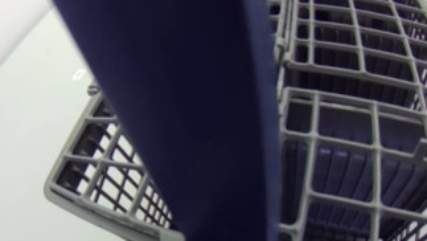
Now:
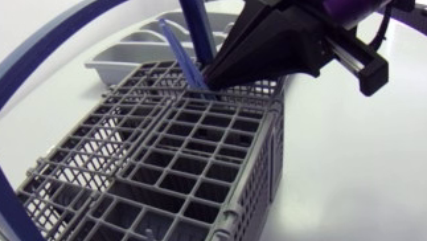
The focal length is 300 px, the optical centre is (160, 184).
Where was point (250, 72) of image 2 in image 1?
out of view
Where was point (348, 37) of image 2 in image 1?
out of view
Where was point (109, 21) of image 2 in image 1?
out of view
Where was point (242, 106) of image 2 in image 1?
out of view
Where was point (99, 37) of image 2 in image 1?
out of view
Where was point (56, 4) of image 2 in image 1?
out of view
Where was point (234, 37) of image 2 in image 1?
out of view
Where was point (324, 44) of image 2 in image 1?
out of view
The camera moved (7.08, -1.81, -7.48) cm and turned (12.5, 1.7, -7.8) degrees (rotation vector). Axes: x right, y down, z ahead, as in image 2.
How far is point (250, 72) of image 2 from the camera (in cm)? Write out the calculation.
Same point in image 1: out of view, so can't triangulate
Estimated depth ≈ 19.3 cm
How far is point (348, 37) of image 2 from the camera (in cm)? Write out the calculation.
Same point in image 1: out of view, so can't triangulate
Estimated depth ≈ 14.3 cm
